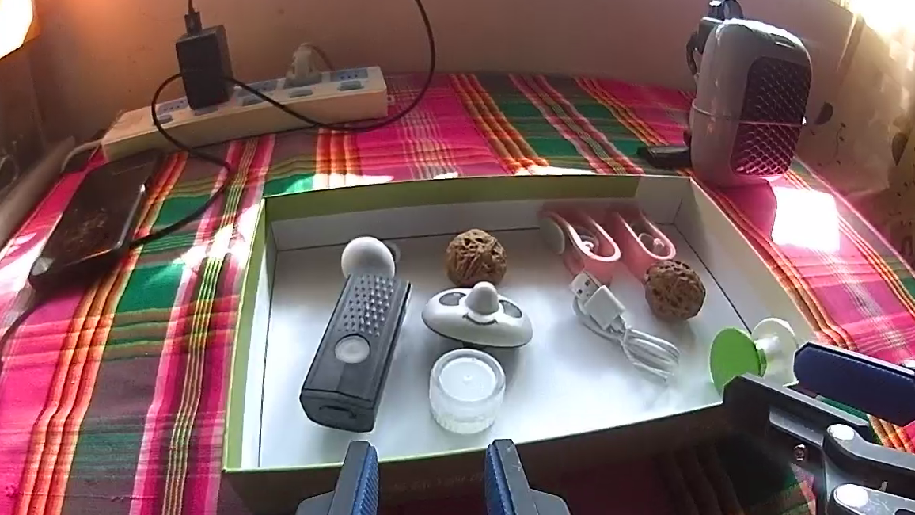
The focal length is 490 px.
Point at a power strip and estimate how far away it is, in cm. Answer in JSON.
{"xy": [351, 94], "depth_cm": 35.5}
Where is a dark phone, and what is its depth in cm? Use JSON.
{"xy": [93, 230], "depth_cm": 25.4}
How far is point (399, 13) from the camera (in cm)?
41.4
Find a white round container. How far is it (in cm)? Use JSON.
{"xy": [466, 380], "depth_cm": 17.3}
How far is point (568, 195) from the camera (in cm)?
24.7
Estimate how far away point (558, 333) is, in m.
0.211
